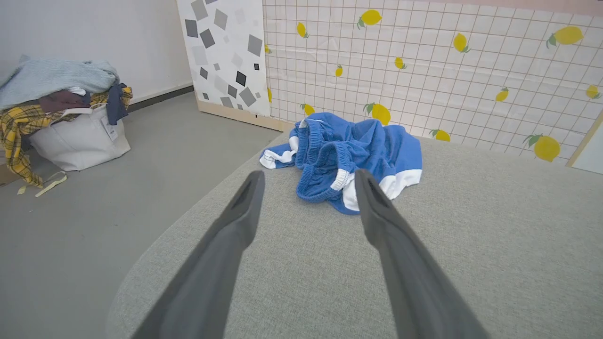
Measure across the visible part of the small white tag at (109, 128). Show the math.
True span: about 11.2 cm
Endpoints: (103, 116), (115, 139)
Span in pixels = sqrt((115 - 103)^2 + (139 - 116)^2) = 26 px
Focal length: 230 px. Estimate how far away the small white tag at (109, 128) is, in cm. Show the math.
Distance = focal length * true span / span in pixels = 230 * 11.2 / 26 = 99.1 cm
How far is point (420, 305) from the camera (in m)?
0.065
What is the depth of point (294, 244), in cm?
26.2
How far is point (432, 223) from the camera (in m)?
0.276
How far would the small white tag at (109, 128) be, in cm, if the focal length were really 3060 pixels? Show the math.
Distance = focal length * true span / span in pixels = 3060 * 11.2 / 26 = 1318.2 cm
